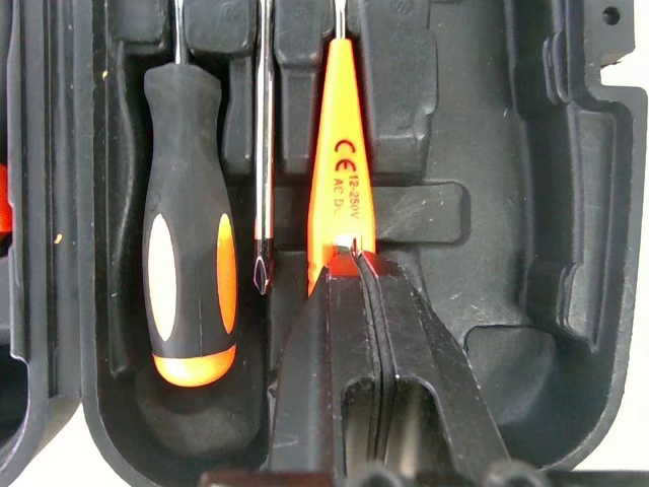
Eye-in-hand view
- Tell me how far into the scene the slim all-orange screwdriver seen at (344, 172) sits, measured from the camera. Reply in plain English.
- Looking through the camera, the slim all-orange screwdriver seen at (344, 172) is about 103 millimetres away.
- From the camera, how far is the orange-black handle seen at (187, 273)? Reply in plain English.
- Seen from the camera, the orange-black handle seen at (187, 273) lies at a depth of 96 millimetres.
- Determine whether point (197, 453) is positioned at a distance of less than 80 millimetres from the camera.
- No
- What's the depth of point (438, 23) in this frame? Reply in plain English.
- The distance from the camera to point (438, 23) is 119 millimetres.
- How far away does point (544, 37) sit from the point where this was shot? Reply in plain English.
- Relative to the camera, point (544, 37) sits at a depth of 109 millimetres.
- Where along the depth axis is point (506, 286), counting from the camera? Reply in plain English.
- The distance between the lens and point (506, 286) is 120 millimetres.
